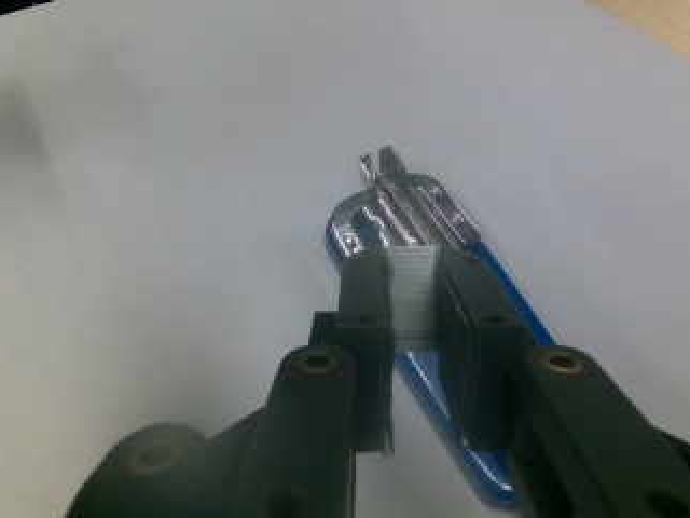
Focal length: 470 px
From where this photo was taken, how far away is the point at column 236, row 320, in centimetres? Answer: 19.8
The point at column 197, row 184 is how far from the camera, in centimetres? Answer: 24.7
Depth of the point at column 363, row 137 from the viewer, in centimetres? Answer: 24.9
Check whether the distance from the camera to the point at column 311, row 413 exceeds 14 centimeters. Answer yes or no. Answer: no
